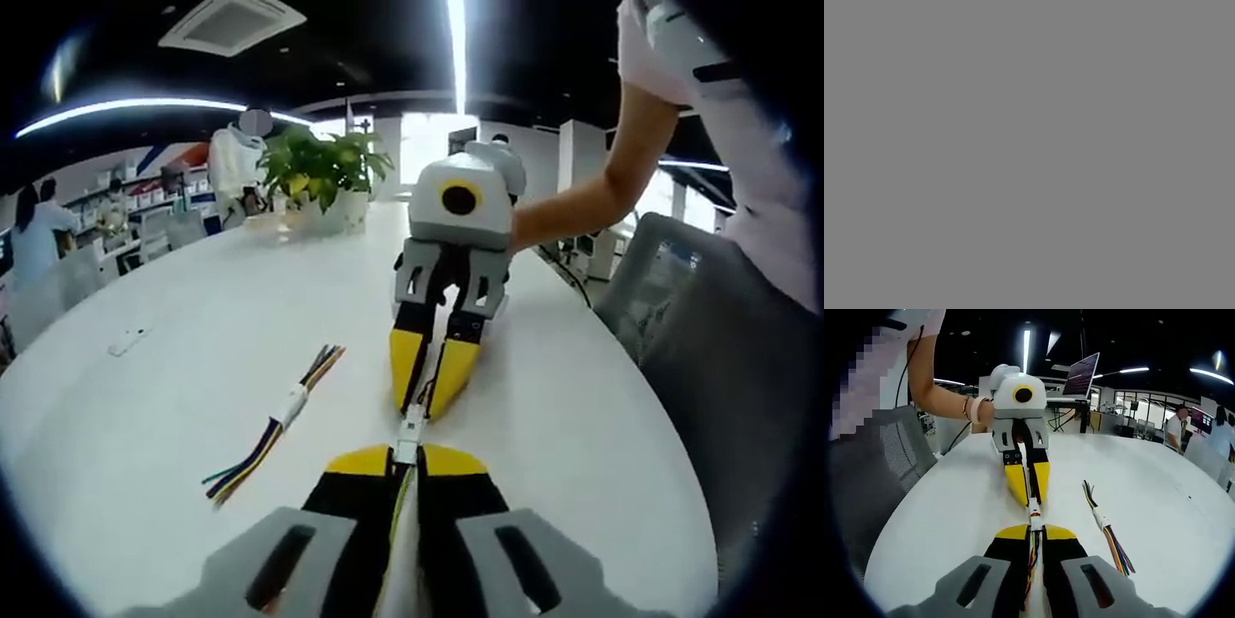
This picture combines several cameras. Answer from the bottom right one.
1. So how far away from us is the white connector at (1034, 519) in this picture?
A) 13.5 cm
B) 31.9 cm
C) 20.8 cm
A
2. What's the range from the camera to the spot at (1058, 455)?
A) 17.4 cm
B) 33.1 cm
B
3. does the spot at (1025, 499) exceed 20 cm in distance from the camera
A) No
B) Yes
A
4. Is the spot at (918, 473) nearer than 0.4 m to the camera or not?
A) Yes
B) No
A
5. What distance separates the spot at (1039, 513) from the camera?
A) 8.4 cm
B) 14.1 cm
B
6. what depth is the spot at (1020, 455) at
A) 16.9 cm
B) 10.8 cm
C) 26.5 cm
A
